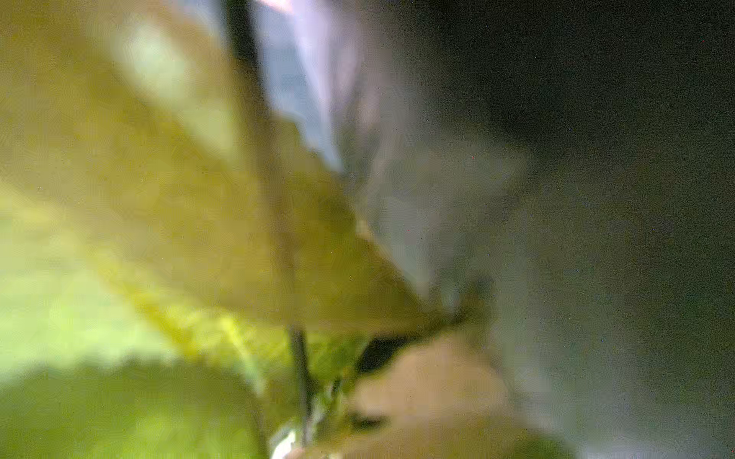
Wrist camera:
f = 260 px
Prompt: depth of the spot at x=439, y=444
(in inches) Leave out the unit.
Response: 2.7

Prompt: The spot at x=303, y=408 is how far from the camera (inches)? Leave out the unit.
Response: 3.7

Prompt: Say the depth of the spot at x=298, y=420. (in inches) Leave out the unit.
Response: 3.8

